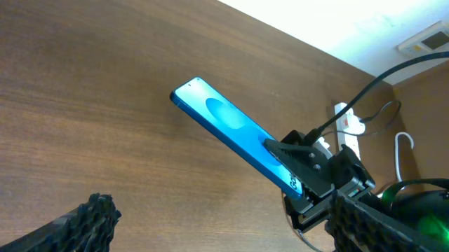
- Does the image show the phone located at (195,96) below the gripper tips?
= No
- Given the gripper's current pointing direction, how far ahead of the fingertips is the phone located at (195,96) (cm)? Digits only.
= 14.2
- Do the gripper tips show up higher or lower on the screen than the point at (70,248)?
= Higher
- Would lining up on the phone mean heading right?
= No
